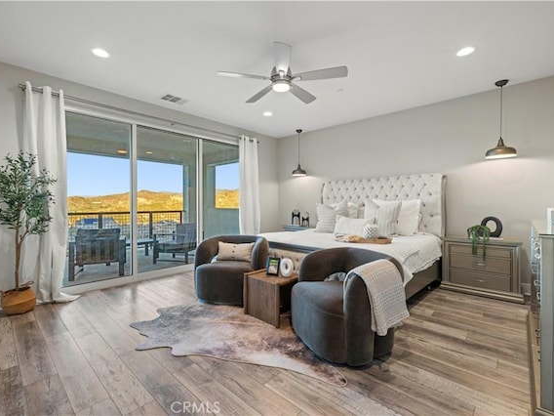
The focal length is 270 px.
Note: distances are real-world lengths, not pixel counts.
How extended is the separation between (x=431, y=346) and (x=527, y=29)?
3012 mm

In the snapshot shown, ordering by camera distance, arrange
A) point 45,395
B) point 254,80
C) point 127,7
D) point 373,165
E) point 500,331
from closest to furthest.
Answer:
point 45,395, point 127,7, point 500,331, point 254,80, point 373,165

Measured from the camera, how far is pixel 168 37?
2.63 m

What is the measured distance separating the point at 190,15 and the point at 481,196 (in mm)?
4417

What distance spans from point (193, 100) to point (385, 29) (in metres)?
2.86

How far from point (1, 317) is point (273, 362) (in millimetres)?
3041

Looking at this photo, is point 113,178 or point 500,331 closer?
point 500,331

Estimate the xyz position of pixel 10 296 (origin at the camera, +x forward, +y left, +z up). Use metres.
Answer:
(2.89, 2.93, -0.97)

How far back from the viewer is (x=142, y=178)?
4.37 meters

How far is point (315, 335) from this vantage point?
2.13 meters

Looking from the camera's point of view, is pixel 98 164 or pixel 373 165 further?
pixel 373 165

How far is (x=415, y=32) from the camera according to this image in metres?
2.60

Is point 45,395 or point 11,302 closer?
point 45,395

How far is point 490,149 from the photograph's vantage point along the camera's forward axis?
3.86 meters

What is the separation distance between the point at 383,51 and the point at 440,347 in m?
2.92

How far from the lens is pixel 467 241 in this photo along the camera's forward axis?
3.78m

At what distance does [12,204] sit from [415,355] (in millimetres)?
4240

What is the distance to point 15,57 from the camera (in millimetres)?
2932

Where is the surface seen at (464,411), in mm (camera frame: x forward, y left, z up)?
(1637, -1111, -1206)

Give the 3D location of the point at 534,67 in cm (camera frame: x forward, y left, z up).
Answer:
(331, -307, 167)

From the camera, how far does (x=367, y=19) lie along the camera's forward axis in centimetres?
240

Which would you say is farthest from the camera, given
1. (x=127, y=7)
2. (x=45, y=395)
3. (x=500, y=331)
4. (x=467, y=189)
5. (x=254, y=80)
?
(x=467, y=189)

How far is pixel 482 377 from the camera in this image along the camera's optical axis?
196 cm
